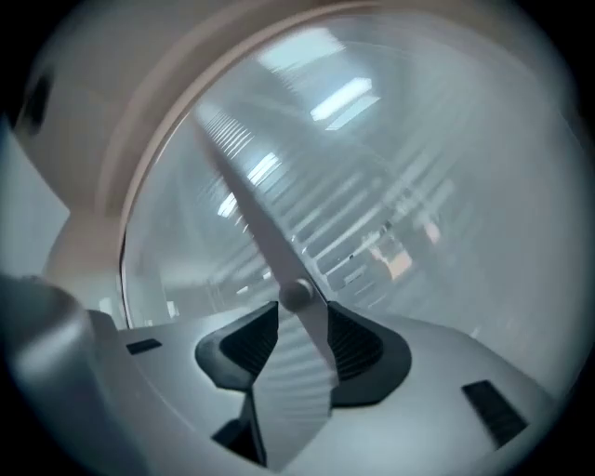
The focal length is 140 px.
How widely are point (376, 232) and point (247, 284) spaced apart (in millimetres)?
173

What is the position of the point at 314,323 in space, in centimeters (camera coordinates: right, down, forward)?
(1.6, 8.4, 12.1)

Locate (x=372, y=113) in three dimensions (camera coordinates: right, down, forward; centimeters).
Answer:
(10.9, -17.9, 15.4)

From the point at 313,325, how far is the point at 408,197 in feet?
0.551

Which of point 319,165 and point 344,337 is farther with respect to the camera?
point 319,165

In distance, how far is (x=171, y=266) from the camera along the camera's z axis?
0.899 ft

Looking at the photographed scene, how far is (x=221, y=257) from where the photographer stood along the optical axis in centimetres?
20.8

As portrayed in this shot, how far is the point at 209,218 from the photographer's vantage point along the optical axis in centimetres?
23.3

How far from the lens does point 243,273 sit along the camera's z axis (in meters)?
0.188

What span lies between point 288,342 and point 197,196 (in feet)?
1.044

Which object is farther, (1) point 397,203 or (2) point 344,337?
(1) point 397,203

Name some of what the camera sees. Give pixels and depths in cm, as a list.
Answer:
- knob [296, 295]: 11.5 cm

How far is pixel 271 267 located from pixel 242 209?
8.5cm

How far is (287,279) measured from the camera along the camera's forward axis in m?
0.137

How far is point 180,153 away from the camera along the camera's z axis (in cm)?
35.4

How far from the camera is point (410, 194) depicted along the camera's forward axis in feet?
0.422

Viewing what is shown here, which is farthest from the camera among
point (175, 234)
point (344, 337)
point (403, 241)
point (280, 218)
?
point (175, 234)

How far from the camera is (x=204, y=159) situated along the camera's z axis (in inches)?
10.67
